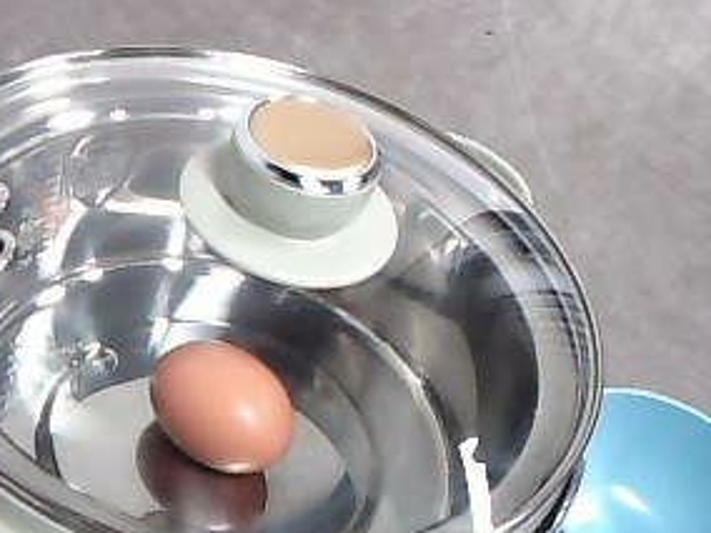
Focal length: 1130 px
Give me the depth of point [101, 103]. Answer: 43.0 cm
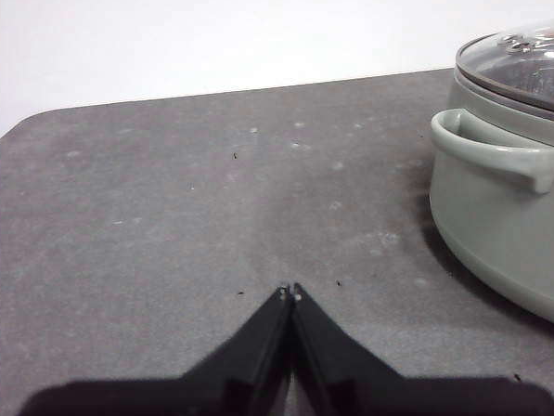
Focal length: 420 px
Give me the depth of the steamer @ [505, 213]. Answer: 23.5 cm
